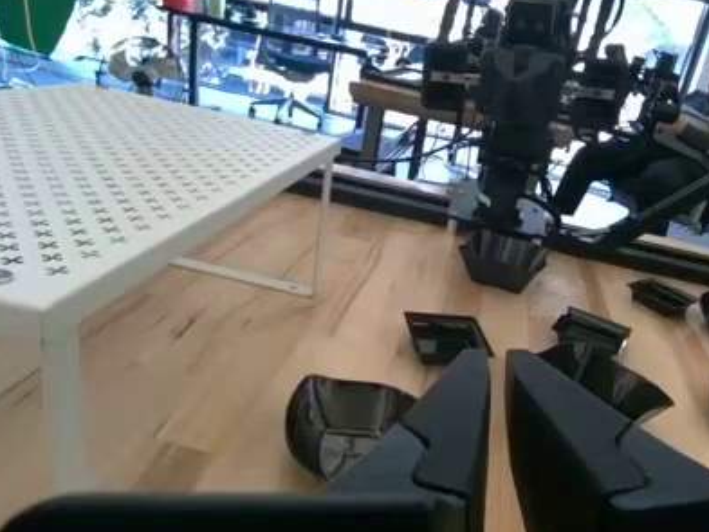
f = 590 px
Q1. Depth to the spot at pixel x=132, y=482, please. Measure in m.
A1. 0.308 metres

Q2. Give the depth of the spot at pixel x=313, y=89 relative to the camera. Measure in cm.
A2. 385.8 centimetres

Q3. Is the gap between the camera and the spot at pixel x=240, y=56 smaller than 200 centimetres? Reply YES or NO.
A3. NO

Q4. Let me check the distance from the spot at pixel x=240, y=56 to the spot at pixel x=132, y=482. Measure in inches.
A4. 154.4 inches

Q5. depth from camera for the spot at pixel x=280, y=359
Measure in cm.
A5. 42.5 centimetres

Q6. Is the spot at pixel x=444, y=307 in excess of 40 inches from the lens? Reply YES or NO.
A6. NO

